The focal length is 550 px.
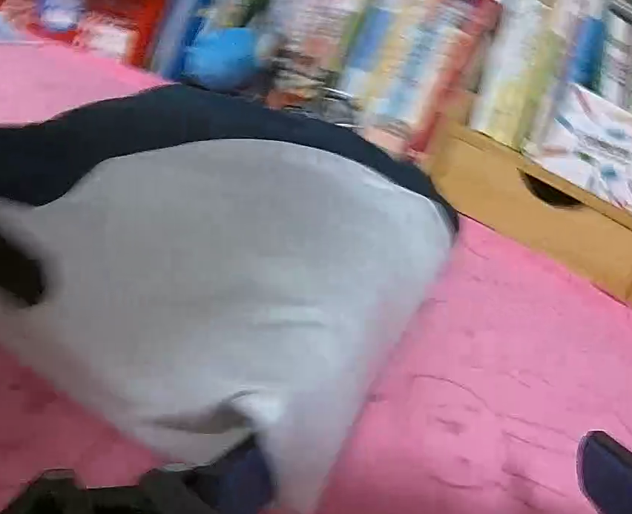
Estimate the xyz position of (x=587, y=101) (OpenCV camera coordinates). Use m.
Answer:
(0.261, -0.161, 0.492)

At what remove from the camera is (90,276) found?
0.185 m

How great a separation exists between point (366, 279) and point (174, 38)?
0.524 metres

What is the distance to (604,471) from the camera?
0.106 m

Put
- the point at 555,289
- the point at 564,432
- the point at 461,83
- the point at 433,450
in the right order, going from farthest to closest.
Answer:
the point at 461,83
the point at 555,289
the point at 564,432
the point at 433,450

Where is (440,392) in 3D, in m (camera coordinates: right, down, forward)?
(0.059, 0.065, 0.257)

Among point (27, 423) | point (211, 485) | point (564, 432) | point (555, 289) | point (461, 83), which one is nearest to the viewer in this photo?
point (211, 485)

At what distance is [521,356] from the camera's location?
1.059 ft

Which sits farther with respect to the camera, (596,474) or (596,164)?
(596,164)

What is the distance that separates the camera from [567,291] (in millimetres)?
468

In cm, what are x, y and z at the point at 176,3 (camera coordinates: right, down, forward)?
(-17.8, -30.1, 60.7)

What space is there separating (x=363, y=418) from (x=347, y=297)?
5.5 cm

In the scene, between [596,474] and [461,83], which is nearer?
[596,474]

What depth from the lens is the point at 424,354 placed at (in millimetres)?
287

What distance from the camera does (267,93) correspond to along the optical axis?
62.6cm

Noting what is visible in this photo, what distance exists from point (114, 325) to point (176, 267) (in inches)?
1.38

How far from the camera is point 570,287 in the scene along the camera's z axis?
484 mm

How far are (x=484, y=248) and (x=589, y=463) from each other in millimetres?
393

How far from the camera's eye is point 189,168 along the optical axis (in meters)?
0.265

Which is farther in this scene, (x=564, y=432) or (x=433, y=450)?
(x=564, y=432)

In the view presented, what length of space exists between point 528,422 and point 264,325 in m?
0.158

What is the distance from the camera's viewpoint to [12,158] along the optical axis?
8.95 inches

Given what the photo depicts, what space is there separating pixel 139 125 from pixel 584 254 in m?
0.438
